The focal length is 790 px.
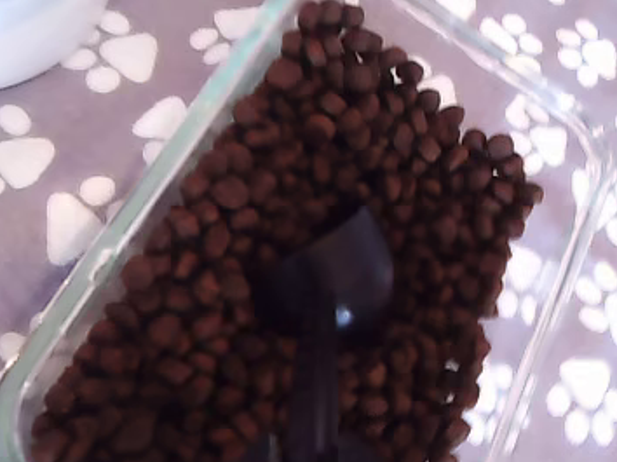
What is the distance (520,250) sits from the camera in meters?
0.303

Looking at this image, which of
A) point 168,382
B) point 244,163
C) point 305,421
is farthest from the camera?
point 244,163

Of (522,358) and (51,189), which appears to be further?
(522,358)

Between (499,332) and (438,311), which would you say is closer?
(438,311)

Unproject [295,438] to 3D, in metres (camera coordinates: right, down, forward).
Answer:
(-0.002, 0.032, 0.120)

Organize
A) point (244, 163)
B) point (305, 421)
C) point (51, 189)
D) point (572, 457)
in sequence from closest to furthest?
1. point (305, 421)
2. point (244, 163)
3. point (51, 189)
4. point (572, 457)

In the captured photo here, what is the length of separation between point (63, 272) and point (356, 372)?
94 millimetres

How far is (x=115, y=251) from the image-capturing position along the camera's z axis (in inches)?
7.38

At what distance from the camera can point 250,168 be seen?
22.7 cm

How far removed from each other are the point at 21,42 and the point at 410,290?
0.469ft

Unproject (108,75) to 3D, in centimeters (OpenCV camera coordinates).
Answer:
(-6.8, -5.2, 27.2)

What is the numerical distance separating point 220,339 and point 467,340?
77 mm

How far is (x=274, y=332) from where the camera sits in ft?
0.698

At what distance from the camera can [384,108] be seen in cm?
25.7

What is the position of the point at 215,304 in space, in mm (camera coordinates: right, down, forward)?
(-25, 19, 207)

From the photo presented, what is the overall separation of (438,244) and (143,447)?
11.5cm

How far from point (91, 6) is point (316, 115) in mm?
90

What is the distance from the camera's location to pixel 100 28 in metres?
0.278

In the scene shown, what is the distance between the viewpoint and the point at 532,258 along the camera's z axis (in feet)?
0.997

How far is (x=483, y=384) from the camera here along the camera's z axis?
0.276 metres

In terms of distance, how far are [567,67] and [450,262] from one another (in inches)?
5.53

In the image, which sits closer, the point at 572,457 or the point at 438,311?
the point at 438,311

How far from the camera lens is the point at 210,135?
217 millimetres
